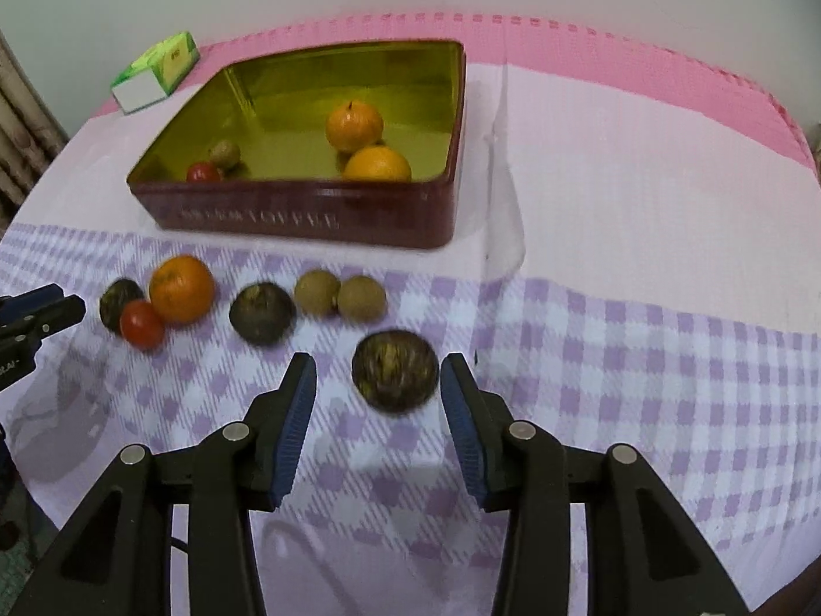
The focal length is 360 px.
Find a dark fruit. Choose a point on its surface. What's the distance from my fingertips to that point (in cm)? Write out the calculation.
Where the fingertips would meet: pixel (379, 369), depth ≈ 12.9 cm
Dark fruit: pixel (394, 368), depth ≈ 14.2 cm
Ahead = object depth - fingertip depth = 14.2 - 12.9 = 1.3 cm
Right of the fingertips ≈ 0.6 cm
Down from the fingertips ≈ 0.3 cm
Straight-line distance = sqrt(ahead^2 + right^2 + down^2) = sqrt(1.3^2 + 0.6^2 + 0.3^2) = 1.5 cm
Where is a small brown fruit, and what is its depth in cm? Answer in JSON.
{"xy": [224, 154], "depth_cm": 25.4}
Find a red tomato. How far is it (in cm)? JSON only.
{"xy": [142, 322], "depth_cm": 17.6}
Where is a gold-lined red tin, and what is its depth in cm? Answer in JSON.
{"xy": [310, 219], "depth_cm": 19.8}
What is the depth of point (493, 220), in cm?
20.0
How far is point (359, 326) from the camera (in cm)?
18.1
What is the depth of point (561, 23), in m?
0.34
